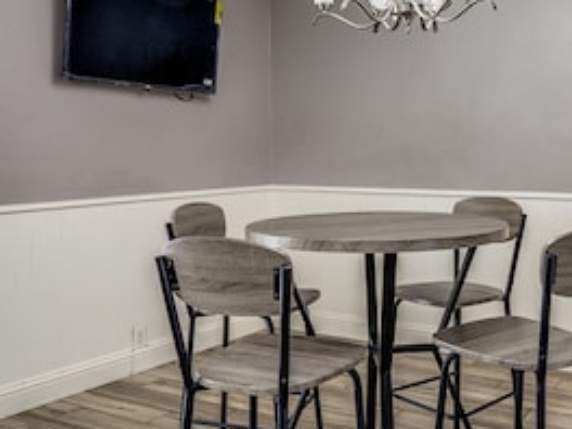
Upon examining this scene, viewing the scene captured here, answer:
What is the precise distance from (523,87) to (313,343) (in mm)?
2245

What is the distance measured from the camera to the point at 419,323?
4.38m

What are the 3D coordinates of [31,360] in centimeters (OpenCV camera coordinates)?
(-115, 66, 367)

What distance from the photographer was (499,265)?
399cm

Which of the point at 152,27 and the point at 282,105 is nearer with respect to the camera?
the point at 152,27

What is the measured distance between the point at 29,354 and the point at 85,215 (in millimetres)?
686

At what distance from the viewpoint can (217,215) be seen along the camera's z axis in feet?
10.9

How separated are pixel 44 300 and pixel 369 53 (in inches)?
88.5

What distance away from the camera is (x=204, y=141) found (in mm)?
4462

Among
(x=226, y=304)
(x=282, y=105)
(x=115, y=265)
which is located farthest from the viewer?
(x=282, y=105)

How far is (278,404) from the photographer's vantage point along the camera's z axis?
75.1 inches

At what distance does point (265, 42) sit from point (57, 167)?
1.72 m

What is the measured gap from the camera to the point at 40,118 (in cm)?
361

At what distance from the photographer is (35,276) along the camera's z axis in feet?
12.0

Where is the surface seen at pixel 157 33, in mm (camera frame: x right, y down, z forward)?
(-671, -969, 4008)

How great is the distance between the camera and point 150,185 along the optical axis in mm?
4167

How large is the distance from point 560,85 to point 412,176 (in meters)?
1.02

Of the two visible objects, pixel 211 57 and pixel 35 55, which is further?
pixel 211 57

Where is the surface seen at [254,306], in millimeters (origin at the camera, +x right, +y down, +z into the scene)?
(-69, 223, 1864)

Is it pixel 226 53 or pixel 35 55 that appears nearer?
pixel 35 55

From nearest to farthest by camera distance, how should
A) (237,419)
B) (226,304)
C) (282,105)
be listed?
(226,304) → (237,419) → (282,105)

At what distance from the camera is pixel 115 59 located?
3839 mm

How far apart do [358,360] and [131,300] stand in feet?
7.25
